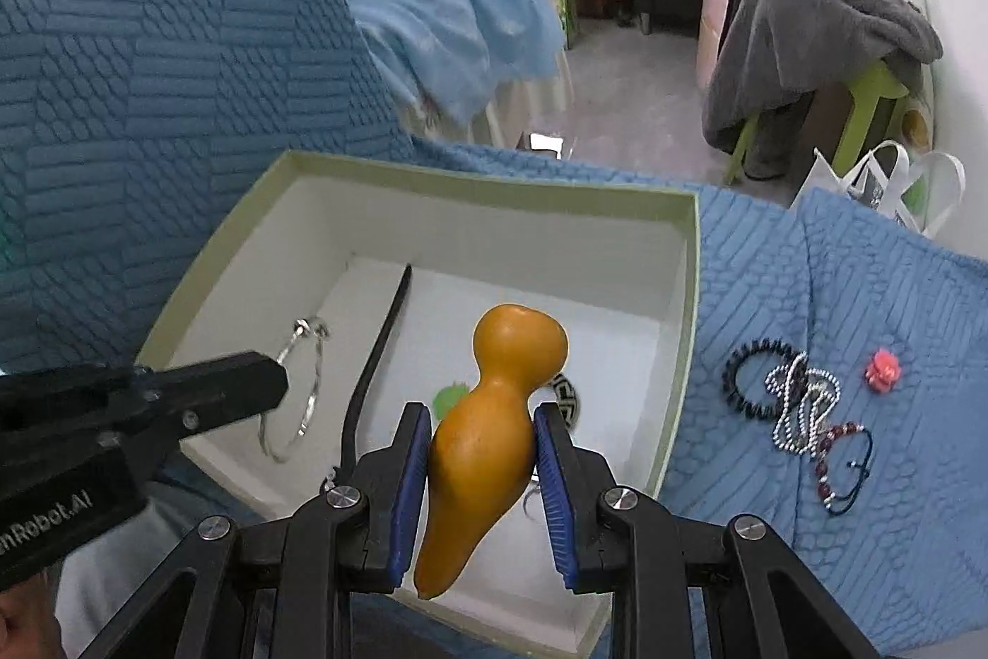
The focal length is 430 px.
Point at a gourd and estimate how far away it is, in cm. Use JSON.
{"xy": [481, 452], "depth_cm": 10.1}
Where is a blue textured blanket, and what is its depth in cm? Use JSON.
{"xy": [152, 25], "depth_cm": 15.3}
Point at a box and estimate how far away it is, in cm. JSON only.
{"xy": [324, 235], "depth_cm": 29.3}
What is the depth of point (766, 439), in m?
0.20
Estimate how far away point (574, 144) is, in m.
0.99
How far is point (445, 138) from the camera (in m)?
0.50
